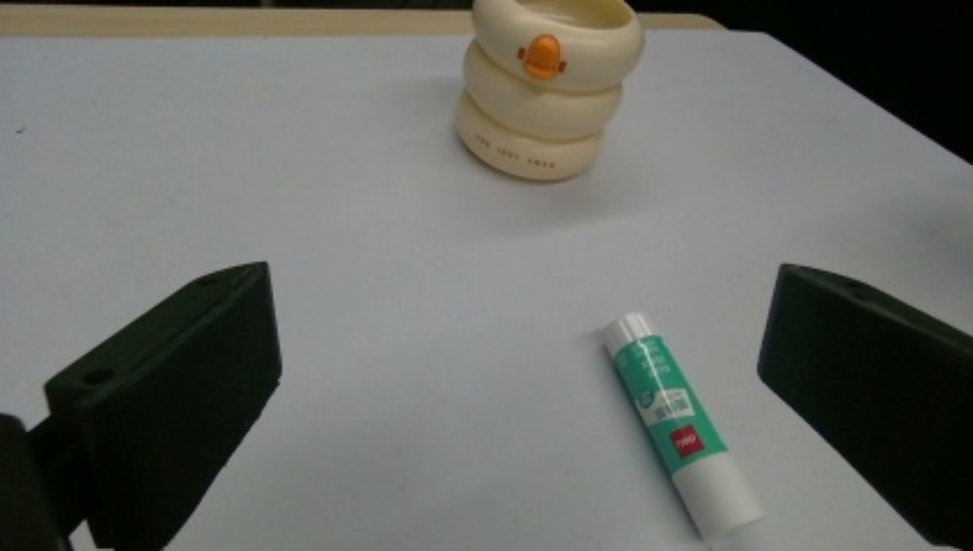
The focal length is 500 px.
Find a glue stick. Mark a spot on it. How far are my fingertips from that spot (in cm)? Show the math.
Where the fingertips would meet: at (531, 284), depth ≈ 11.2 cm
Glue stick: at (682, 423), depth ≈ 20.5 cm
Ahead = object depth − fingertip depth = 20.5 − 11.2 = 9.3 cm
Right of the fingertips ≈ 7.1 cm
Down from the fingertips ≈ 5.9 cm
Total distance = √(ahead² + right² + down²) = √(9.3² + 7.1² + 5.9²) = 13.1 cm
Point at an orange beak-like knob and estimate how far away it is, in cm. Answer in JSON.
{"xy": [542, 56], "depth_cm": 25.9}
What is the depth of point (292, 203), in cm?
27.3
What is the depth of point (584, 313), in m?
0.264
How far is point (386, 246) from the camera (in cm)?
26.6
